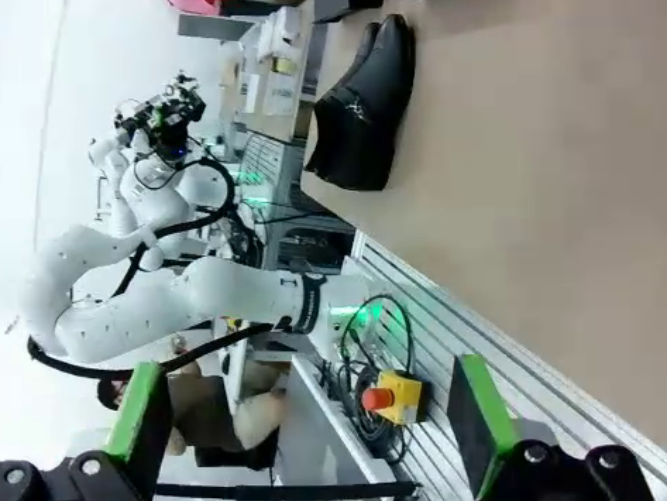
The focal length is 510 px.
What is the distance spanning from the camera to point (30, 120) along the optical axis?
3.94m

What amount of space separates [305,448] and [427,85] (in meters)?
0.88

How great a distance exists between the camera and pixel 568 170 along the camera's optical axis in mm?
406

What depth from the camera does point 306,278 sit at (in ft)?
3.41

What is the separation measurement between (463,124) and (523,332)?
0.840 feet

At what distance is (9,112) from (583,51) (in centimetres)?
479.1

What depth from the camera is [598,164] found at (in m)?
0.37

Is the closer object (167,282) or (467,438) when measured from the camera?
(467,438)

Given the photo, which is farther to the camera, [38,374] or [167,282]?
[38,374]

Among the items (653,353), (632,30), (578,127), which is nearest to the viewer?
(653,353)

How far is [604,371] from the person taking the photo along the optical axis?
13.56 inches

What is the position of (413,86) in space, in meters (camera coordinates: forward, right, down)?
(0.693, 0.117, -0.231)

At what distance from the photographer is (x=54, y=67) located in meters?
3.95

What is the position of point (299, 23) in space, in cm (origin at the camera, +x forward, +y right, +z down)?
(194.6, -12.9, -93.1)

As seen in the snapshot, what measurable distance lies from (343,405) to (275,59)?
162.7cm

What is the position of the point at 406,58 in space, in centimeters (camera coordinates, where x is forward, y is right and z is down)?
(69.3, 10.9, -27.4)

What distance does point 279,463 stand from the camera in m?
1.33

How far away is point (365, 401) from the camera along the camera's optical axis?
798 mm

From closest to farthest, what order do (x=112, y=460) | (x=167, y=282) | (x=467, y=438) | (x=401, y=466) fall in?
(x=112, y=460), (x=467, y=438), (x=401, y=466), (x=167, y=282)

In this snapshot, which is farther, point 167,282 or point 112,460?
point 167,282

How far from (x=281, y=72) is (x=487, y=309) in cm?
182.8

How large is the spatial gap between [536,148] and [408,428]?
0.58 meters

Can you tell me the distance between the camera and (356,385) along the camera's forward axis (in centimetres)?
99.1
